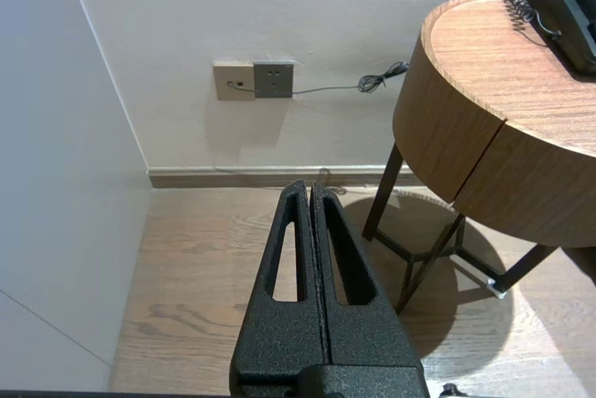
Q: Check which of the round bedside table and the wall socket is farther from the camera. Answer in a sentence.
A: Comparing the round bedside table with the wall socket, the object at greater depth is the wall socket.
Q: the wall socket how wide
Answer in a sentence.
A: From the image, the width of the wall socket is estimated at 0.087 m.
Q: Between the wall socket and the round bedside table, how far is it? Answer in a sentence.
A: Measured point to point, the round bedside table and the wall socket are 0.487 m apart.
